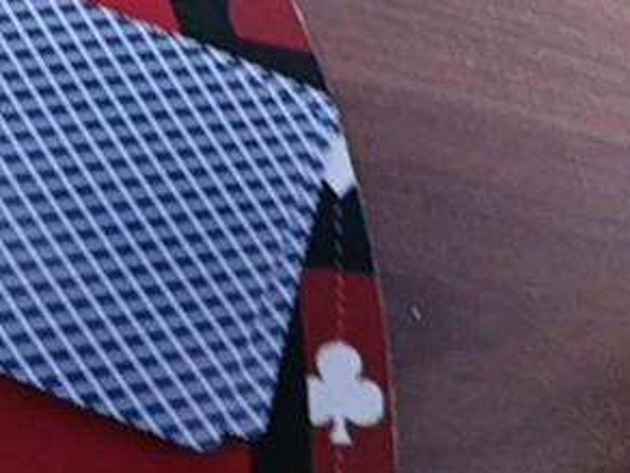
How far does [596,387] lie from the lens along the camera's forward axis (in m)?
0.147

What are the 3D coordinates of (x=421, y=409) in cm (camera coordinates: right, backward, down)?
(1.9, -12.8, 3.1)

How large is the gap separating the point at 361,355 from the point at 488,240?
0.130 feet

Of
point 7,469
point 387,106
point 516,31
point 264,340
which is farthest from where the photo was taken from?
point 516,31

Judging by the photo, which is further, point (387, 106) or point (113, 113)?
point (387, 106)

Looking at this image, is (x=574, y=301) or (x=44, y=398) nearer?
(x=44, y=398)

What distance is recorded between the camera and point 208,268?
11.4 centimetres

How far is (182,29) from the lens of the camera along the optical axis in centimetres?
12.6

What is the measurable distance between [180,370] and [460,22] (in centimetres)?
10.0

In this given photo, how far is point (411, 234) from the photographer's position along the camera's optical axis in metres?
0.137

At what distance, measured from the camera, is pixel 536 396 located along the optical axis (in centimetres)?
13.9

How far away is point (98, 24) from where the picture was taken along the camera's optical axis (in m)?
0.117

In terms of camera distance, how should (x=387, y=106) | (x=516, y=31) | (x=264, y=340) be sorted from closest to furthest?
(x=264, y=340) < (x=387, y=106) < (x=516, y=31)

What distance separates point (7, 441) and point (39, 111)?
0.051m

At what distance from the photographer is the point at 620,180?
6.56 inches

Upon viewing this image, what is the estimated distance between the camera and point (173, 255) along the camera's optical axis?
11.2cm

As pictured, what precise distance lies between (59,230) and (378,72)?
72mm

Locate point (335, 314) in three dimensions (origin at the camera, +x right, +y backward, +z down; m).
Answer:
(0.003, -0.122, 0.013)

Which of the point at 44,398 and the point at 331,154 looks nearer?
the point at 44,398

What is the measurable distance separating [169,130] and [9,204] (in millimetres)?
29

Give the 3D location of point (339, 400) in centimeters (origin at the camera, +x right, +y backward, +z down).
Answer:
(0.4, -11.9, 2.7)

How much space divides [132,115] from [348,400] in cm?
5.9

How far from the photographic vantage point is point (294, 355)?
0.386ft
